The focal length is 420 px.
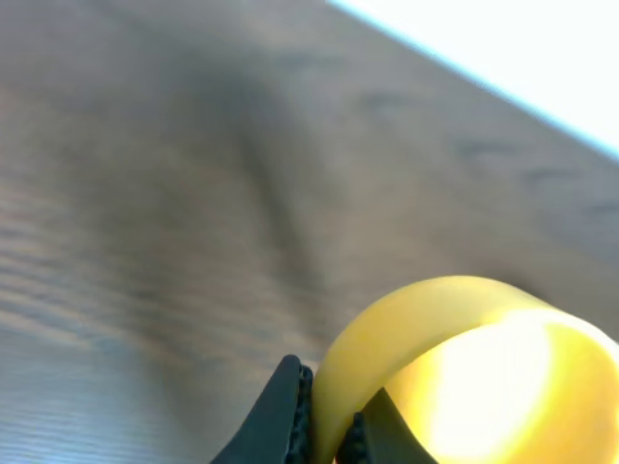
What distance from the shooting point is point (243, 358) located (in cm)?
28.9

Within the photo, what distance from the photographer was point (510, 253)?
0.41 meters

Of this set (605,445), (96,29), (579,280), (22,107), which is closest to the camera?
(605,445)

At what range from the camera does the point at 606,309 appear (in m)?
0.46

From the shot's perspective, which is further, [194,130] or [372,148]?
[372,148]

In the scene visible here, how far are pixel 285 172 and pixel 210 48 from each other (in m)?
0.11

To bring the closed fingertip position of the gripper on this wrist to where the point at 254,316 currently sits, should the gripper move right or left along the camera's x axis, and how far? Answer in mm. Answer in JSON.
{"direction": "left", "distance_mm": 42}

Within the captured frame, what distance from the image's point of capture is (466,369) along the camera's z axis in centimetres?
10.7

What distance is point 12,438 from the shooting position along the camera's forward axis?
23.2 centimetres

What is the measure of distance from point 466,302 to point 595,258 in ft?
1.61

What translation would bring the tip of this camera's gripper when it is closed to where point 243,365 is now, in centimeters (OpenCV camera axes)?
(-4.8, 5.7, 19.3)

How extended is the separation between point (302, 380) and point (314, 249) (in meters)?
0.25

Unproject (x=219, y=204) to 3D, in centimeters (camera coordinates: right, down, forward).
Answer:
(-6.5, -2.0, 30.8)

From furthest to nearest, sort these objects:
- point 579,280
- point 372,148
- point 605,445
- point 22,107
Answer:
1. point 579,280
2. point 372,148
3. point 22,107
4. point 605,445

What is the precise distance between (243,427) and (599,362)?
85mm

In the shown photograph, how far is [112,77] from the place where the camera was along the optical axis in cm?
29.8

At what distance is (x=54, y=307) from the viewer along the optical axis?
0.25 metres

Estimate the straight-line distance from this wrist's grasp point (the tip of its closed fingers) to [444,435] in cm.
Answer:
4.2

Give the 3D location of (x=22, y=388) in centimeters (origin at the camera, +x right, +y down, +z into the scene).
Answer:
(-16.0, 8.7, 23.9)

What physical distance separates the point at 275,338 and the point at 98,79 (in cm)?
21.9

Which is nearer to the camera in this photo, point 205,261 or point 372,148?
point 205,261

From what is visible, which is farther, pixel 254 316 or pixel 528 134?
pixel 528 134

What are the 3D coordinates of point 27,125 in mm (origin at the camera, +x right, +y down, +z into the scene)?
(-178, -67, 270)

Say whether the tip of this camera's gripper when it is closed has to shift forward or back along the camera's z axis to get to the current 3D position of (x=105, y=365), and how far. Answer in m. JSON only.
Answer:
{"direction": "forward", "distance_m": 0.161}

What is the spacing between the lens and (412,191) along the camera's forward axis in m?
0.38

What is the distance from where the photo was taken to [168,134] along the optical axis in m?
0.30
